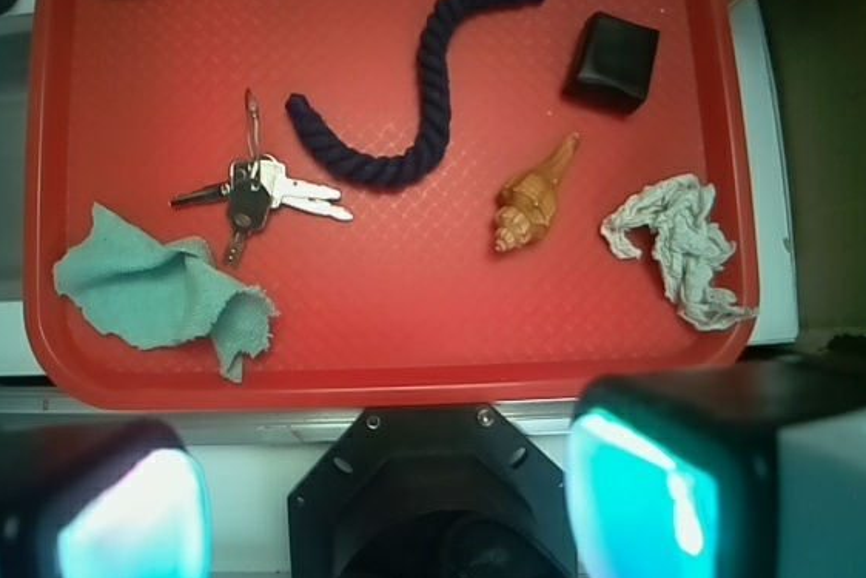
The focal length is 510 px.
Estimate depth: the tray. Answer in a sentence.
The estimated depth of the tray from the camera is 11.1 inches.
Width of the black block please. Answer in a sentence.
The real-world width of the black block is close to 1.7 inches.
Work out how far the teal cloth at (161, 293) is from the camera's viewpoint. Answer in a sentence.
Relative to the camera, the teal cloth at (161, 293) sits at a depth of 10.5 inches.
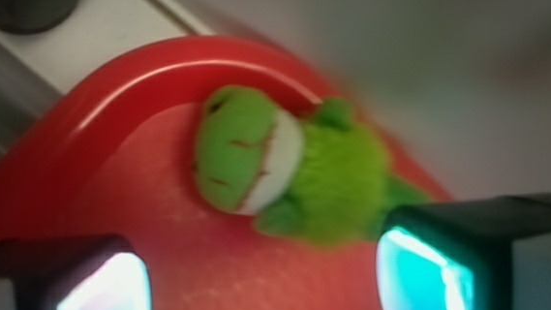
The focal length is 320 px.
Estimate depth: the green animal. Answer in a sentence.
The estimated depth of the green animal from the camera is 3.4 inches.
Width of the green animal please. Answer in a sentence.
The real-world width of the green animal is close to 1.6 inches.
